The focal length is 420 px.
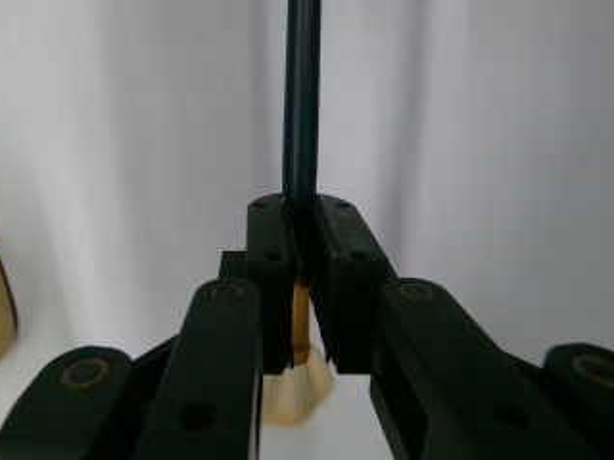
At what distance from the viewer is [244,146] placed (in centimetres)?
16.7

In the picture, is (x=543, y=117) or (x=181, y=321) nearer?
(x=543, y=117)

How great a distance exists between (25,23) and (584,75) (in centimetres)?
21.3

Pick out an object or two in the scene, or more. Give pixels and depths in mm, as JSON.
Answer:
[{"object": "dark handle", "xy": [302, 94], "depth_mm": 85}, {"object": "pale bristles", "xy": [298, 391], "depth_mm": 97}]

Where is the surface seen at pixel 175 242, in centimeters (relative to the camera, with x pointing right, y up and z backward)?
(-5.9, -0.6, -18.1)

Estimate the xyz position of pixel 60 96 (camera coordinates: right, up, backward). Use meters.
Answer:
(-0.105, 0.057, -0.167)

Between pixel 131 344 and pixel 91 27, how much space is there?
0.14 metres

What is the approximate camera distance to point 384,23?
0.15 metres

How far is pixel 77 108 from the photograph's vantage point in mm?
168

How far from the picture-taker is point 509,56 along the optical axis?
15.2 cm

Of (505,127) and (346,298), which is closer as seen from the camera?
(346,298)

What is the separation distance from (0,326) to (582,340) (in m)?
0.26

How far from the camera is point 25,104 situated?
169 mm

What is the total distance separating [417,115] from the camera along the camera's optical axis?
0.16 meters

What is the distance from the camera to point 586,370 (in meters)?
0.06

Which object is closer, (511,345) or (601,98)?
(601,98)

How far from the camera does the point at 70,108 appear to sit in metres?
0.17

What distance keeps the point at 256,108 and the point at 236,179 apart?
0.097 feet
